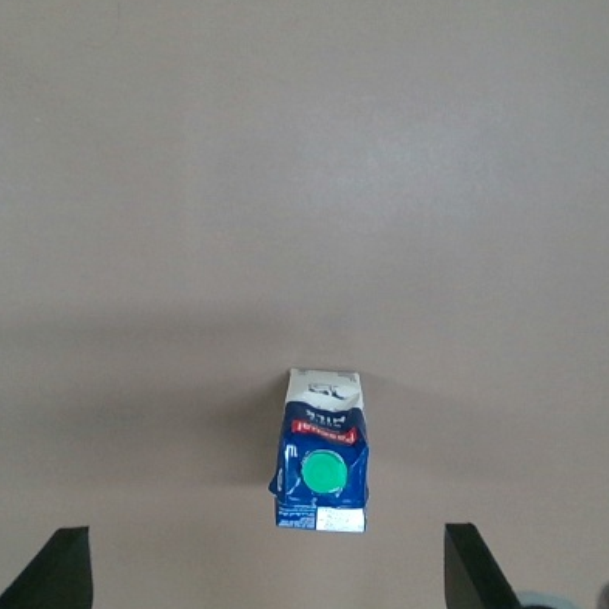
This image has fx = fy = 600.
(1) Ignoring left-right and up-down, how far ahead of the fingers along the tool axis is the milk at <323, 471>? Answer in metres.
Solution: 0.283 m
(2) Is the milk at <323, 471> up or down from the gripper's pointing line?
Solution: down
